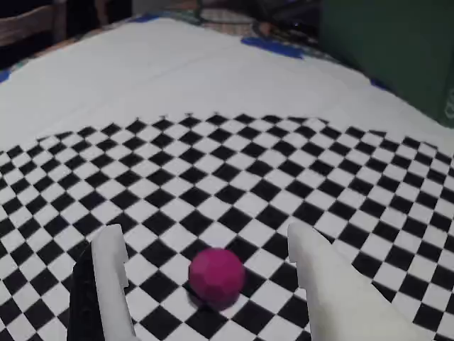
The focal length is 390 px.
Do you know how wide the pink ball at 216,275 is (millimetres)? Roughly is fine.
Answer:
Around 35 mm across.
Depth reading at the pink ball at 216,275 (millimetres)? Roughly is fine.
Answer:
The pink ball at 216,275 sits about 211 mm away.
